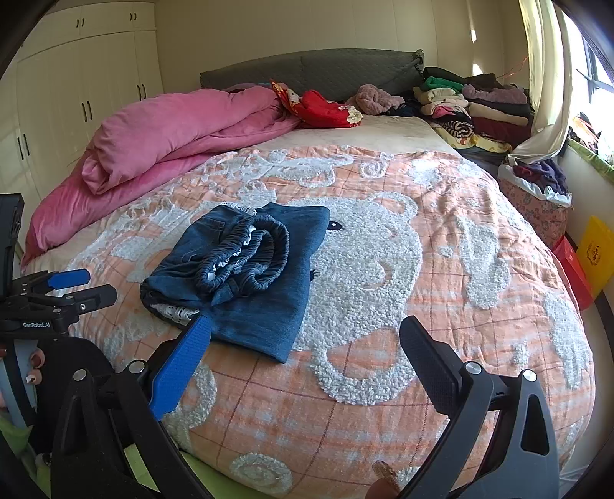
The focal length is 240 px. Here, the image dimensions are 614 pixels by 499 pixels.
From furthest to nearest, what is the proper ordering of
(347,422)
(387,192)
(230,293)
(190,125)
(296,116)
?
(296,116) > (190,125) > (387,192) > (230,293) > (347,422)

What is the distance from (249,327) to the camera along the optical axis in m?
0.216

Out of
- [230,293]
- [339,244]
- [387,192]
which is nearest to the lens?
[230,293]

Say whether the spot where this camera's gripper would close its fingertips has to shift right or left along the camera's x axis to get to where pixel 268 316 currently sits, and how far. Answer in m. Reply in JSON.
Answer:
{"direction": "left", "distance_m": 0.037}

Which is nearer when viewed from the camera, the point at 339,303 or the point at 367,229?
the point at 339,303

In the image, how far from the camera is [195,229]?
0.992ft

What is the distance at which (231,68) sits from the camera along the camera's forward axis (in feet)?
5.721

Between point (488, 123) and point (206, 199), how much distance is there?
1.748 metres

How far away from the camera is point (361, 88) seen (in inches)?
55.22

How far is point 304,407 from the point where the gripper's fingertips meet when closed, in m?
0.102

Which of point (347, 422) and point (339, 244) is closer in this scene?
point (347, 422)

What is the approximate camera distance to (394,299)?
234 millimetres

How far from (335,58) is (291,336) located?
2.215m

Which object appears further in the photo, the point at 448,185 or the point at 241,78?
the point at 241,78

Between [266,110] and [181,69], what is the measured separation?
2081 mm

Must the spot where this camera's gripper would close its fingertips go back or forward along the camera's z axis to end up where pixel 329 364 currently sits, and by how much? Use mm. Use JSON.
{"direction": "forward", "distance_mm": 63}

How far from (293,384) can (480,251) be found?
29.6 cm

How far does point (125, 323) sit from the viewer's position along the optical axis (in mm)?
249

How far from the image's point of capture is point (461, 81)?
108.3 centimetres

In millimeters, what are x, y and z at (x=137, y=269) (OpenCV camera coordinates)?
(-276, 29, 316)

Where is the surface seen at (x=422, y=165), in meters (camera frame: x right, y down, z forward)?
(0.309, -0.227, 0.534)

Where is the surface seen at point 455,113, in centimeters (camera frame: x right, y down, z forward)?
(101.0, -93.2, 113.1)

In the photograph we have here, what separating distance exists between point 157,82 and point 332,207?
311.4cm

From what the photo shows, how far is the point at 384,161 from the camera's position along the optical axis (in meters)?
0.556

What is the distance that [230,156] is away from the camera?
0.728 m

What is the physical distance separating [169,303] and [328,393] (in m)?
0.187

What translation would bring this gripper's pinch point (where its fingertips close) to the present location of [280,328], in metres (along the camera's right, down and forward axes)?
(-0.024, 0.035, 0.084)
